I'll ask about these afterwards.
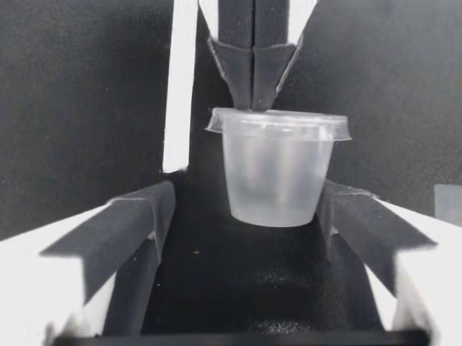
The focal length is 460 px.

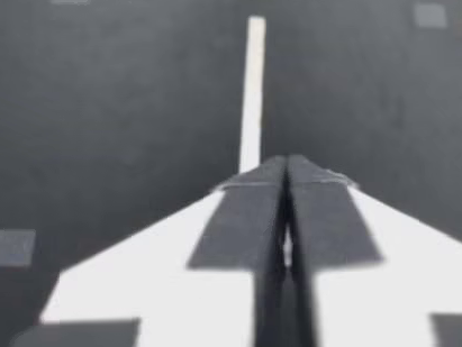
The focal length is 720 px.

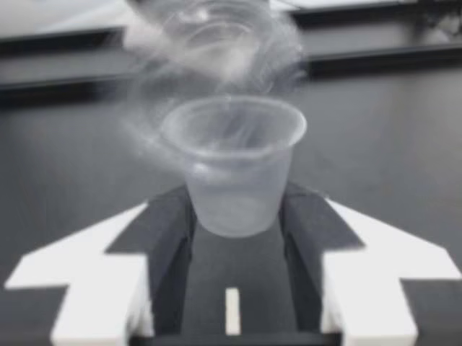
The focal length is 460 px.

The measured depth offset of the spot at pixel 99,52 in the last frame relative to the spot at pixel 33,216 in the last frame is 26.9 centimetres.
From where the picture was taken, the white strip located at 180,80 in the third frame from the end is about 17.1 centimetres away.
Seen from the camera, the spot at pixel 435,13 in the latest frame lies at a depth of 71.6 centimetres.
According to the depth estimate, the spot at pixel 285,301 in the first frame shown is 16.0 centimetres from the camera.
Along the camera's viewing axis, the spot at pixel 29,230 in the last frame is 42.3 centimetres out.
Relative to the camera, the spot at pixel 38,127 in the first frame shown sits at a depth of 16.3 centimetres.
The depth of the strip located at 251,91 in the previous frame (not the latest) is 39.3 centimetres.
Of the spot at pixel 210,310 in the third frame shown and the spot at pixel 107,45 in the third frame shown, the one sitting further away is the spot at pixel 107,45 in the third frame shown.
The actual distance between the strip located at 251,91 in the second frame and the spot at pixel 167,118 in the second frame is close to 4.8 centimetres.
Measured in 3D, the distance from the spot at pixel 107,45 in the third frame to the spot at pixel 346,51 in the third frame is 36.9 centimetres.
